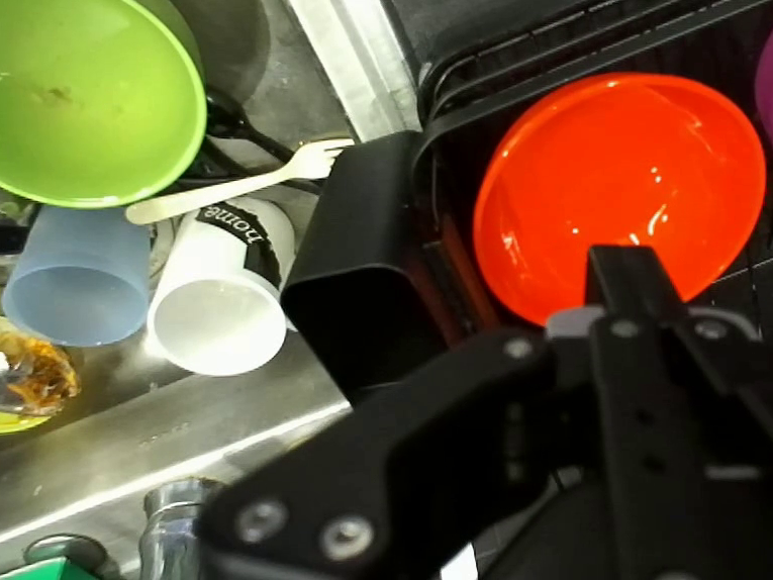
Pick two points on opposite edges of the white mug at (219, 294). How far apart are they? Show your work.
Real span ≈ 12.6 cm
Endpoints: (211, 374), (229, 200)
Span in the image = √((229 - 211)² + (374 - 200)²) = 175 px
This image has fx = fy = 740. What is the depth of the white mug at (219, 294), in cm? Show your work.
Distance from the camera = focal length · real span / span in the image = 740 · 12.6 / 175 = 53.3 cm
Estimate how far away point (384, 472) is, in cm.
9.1
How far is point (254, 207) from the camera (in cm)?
55.2
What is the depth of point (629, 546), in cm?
7.2
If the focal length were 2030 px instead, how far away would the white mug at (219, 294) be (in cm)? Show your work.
Distance from the camera = focal length · real span / span in the image = 2030 · 12.6 / 175 = 146.2 cm
